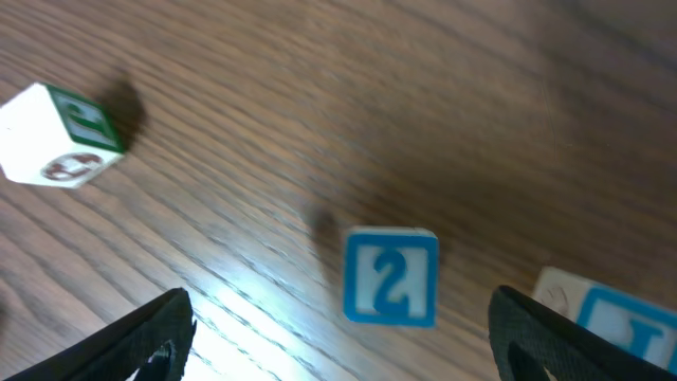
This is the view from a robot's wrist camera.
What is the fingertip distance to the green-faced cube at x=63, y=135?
That's about 13 cm.
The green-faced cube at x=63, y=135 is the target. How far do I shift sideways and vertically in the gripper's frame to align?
Go 11 cm left and 3 cm up.
